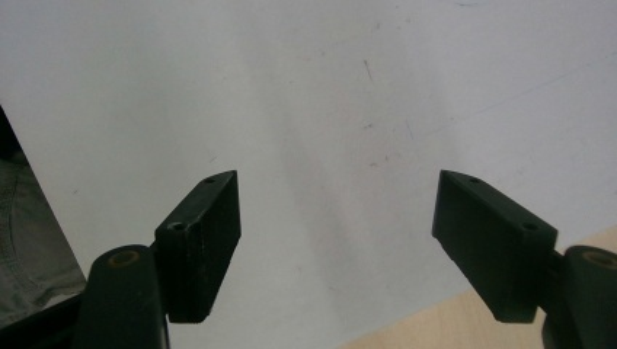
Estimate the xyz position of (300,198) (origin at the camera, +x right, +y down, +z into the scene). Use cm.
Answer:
(-0.5, 1.7, 22.4)

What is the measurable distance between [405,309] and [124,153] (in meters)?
0.229

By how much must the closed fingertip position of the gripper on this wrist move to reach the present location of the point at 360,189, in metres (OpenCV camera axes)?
(0.029, 0.005, 0.115)

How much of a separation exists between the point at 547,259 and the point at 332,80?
0.178m

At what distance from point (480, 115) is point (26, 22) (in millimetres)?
313

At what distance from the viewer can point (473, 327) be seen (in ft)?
0.806

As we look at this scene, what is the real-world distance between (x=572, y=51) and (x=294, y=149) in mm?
218

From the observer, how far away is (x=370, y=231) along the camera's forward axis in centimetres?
23.0

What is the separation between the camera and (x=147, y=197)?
0.707ft

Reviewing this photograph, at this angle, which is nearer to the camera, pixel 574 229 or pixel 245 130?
pixel 245 130

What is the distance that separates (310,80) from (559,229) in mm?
221

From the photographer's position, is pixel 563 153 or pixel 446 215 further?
pixel 563 153

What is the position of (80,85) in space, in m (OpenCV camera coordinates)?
(-0.150, -0.059, 0.207)

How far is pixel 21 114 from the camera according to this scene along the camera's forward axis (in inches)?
8.11

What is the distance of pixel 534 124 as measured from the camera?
234 millimetres

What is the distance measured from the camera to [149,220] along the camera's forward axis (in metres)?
0.217

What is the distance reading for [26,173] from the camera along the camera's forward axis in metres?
0.340

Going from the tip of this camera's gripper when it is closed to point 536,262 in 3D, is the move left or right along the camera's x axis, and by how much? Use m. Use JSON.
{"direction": "right", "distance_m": 0.040}

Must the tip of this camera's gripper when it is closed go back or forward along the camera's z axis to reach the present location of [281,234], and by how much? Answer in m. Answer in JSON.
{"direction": "forward", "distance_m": 0.112}

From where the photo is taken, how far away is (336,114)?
22.2cm

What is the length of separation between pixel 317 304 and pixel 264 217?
0.076 m

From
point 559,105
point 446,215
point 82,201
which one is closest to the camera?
point 446,215

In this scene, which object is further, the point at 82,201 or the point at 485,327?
the point at 485,327

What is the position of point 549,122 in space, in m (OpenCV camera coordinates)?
(0.181, -0.038, 0.235)

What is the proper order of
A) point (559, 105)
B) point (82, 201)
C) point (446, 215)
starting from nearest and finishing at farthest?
point (446, 215), point (82, 201), point (559, 105)

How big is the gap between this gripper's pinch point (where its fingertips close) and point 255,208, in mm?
120

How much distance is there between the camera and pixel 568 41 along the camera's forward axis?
9.11 inches
